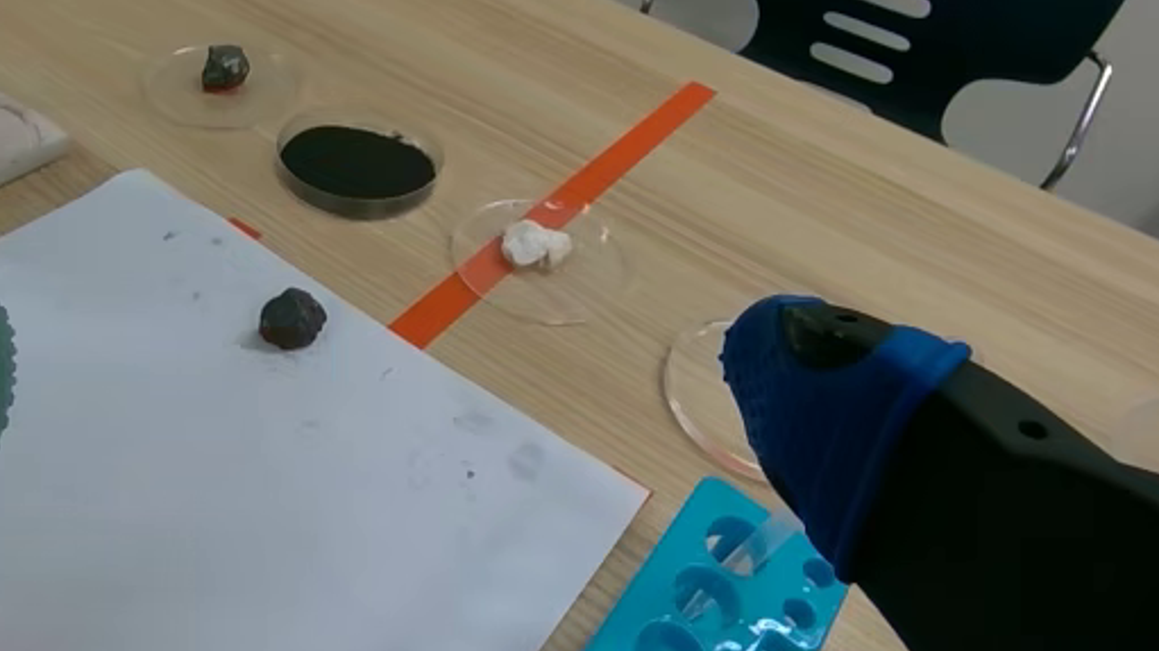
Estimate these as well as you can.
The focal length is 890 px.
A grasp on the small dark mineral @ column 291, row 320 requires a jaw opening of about 2.4 cm.
